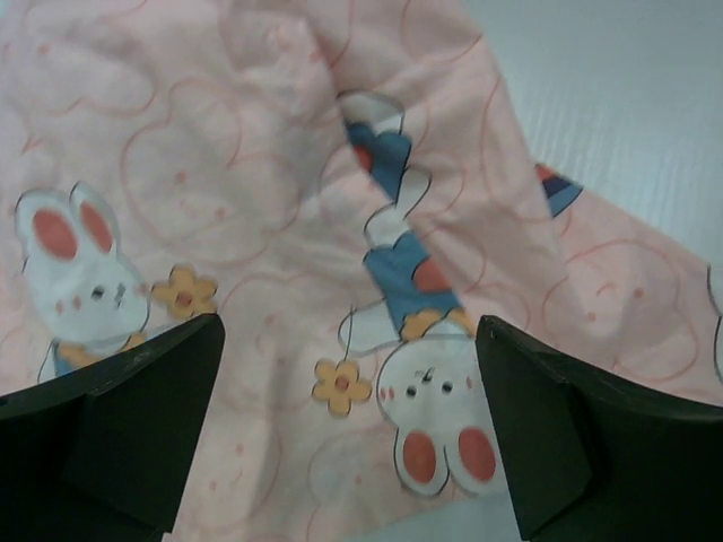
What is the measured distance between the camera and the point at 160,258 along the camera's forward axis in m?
0.19

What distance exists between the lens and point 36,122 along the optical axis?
17.2cm

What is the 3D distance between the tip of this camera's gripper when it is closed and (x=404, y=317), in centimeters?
5.1

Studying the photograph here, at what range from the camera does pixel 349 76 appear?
0.17m

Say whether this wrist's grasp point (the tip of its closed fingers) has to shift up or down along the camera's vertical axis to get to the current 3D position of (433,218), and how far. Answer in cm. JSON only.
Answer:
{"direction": "up", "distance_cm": 4.2}

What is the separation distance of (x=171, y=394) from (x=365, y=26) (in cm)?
14.9

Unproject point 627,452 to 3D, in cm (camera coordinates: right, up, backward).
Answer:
(4.1, -2.6, -6.2)

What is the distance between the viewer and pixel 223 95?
16.7 cm

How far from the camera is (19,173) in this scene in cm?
18.3

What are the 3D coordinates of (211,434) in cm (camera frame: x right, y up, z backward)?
(-6.5, -7.3, -20.2)

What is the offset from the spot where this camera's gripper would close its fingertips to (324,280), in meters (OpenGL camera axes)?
(-0.006, 0.015, -0.042)

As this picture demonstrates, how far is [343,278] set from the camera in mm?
190

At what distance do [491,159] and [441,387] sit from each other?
9.8 cm

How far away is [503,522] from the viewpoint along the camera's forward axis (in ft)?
0.57

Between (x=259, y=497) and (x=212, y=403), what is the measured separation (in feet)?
0.16

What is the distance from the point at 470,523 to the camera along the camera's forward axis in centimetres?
17.7

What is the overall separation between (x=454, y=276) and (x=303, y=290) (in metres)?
0.07

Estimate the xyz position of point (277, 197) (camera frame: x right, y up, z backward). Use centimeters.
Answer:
(-3.1, 3.4, -18.1)

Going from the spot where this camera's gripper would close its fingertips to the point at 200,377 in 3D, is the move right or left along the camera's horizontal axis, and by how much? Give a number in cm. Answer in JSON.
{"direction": "left", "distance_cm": 4.0}

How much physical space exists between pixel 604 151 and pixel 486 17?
0.267 ft

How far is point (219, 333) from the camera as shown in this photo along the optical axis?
0.495 ft

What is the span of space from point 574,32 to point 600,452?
0.600 ft

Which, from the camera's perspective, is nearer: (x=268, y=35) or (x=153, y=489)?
(x=153, y=489)

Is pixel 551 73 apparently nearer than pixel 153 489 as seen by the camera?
No
